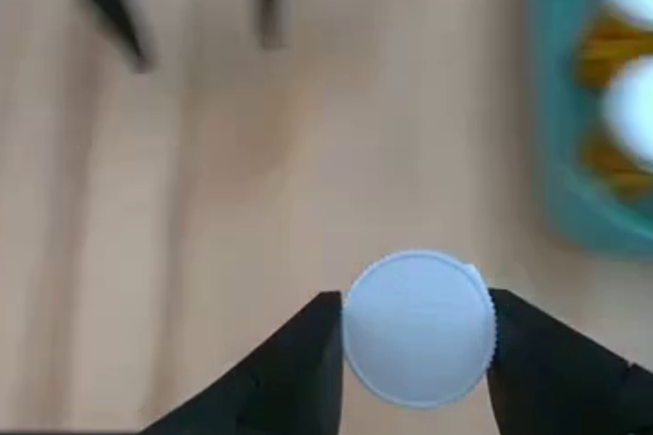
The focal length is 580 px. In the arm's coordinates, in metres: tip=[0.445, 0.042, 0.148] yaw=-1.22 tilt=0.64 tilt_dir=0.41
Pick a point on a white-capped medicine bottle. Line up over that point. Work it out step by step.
White-capped medicine bottle: pixel (418, 328)
Spot straight below the gripper: (409, 311)
Offset right in the picture ≈ 0.001 m
Offset up in the picture ≈ -0.004 m
Picture right, in the arm's axes = (cos(yaw), sin(yaw)) = (cos(-1.22), sin(-1.22)) = (0.344, -0.939)
Picture up, in the arm's axes = (-sin(yaw), cos(yaw)) = (0.939, 0.344)
Move = offset right × picture right + offset up × picture up = 0.001 × (0.344, -0.939) + (-0.004) × (0.939, 0.344) = (-0.003, -0.002) m
New position = tip + move = (0.445, 0.042) + (-0.003, -0.002) = (0.442, 0.040) m
Length of the move = √((-0.003)² + (-0.002)²) = 0.004 m
Lined up already (within 0.02 m)? 0.004 < 0.02, so yes
